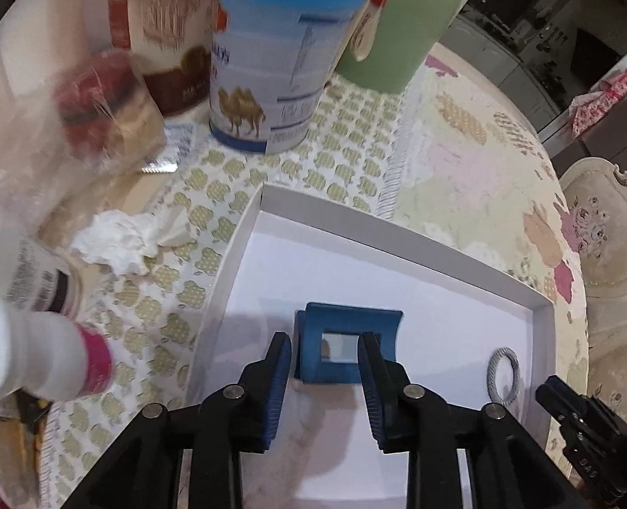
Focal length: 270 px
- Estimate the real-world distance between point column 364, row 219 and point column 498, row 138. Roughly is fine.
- 41 centimeters.
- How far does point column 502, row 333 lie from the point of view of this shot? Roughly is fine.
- 22 centimeters.
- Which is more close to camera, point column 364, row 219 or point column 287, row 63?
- Point column 287, row 63.
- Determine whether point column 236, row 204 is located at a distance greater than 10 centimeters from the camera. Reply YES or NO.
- YES.
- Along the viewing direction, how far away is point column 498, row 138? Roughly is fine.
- 39 centimeters.
